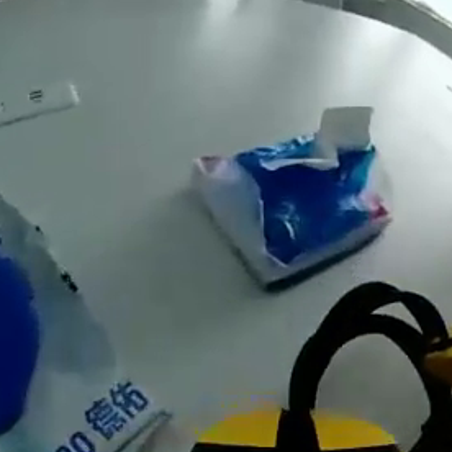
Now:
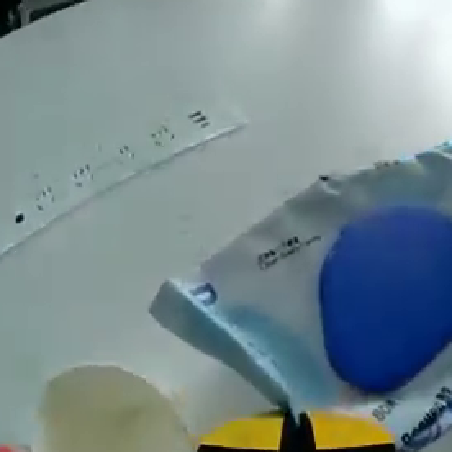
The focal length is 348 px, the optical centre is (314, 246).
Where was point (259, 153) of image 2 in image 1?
[64, 131]
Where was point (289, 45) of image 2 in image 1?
[168, 40]
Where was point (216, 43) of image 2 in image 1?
[101, 33]
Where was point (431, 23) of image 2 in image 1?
[350, 46]
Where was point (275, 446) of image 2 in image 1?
on the gripper
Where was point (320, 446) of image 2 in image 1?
on the gripper
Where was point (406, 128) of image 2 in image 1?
[249, 126]
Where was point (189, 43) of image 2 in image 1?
[78, 31]
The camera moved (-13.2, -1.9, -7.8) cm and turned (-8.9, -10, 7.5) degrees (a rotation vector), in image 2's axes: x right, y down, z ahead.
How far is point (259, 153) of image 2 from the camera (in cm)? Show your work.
In image 1: (64, 131)
Lens distortion: too large to triangulate
Depth: about 32.4 cm
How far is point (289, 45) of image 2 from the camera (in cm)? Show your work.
In image 1: (168, 40)
Lens distortion: too large to triangulate
Depth: about 43.9 cm
